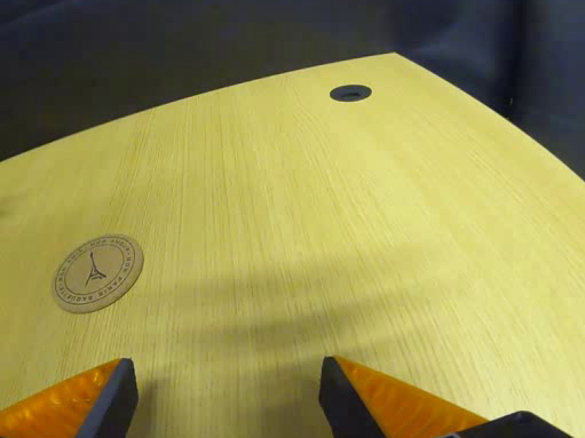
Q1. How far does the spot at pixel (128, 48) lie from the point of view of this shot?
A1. Along the camera's viewing axis, the spot at pixel (128, 48) is 42.8 centimeters out.

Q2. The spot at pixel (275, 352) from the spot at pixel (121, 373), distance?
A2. Taking depth into account, the spot at pixel (275, 352) and the spot at pixel (121, 373) are 9.1 centimeters apart.

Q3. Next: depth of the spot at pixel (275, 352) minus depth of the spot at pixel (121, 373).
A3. Behind the spot at pixel (121, 373), at a greater camera distance, sits the spot at pixel (275, 352), by 7.0 centimeters.

